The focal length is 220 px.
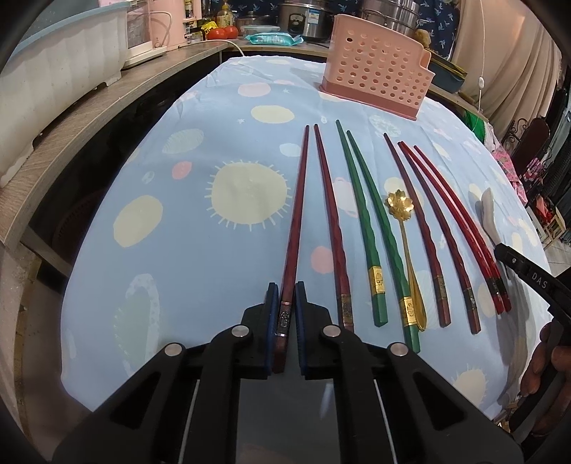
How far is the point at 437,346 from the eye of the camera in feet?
0.366

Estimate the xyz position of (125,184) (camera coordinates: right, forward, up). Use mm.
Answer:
(-152, 164, 45)

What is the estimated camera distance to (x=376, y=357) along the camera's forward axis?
64mm

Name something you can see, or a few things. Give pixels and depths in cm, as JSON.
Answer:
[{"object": "blue tablecloth", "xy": [171, 228], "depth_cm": 14.4}, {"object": "pink holder", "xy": [374, 76], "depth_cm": 26.2}]

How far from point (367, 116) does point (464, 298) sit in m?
0.262

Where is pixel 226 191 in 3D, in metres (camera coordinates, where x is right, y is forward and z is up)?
(-0.047, 0.167, 0.032)

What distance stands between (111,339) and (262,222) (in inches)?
5.34

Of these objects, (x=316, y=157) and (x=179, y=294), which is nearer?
(x=179, y=294)

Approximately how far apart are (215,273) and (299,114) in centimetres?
22.1

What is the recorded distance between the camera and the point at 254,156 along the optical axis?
7.60 inches

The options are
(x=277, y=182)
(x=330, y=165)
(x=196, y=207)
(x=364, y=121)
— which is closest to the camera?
(x=196, y=207)

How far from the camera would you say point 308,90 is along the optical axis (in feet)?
0.936

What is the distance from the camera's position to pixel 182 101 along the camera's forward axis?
10.20 inches

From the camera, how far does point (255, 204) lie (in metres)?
0.162

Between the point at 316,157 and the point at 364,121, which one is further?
the point at 364,121

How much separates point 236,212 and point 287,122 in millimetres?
143

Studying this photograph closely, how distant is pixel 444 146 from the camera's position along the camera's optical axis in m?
0.272

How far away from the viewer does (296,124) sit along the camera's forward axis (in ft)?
0.772
